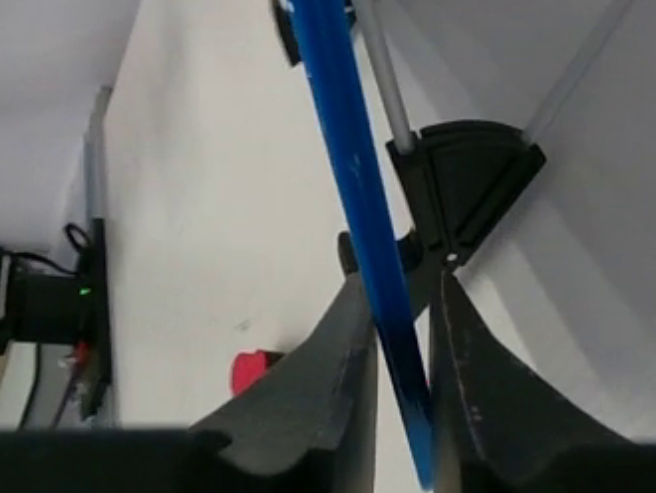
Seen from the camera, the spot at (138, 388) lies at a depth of 59.7 centimeters.
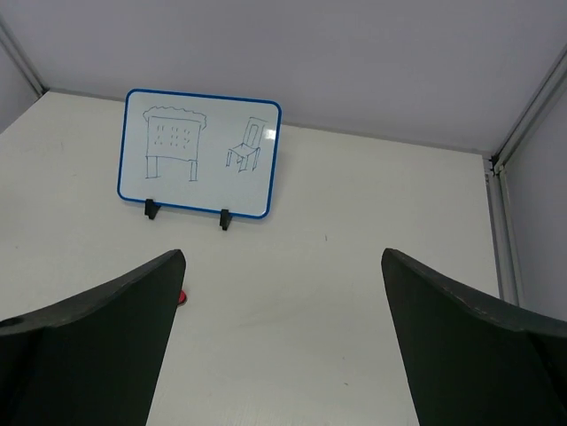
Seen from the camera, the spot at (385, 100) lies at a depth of 74.6 centimeters.
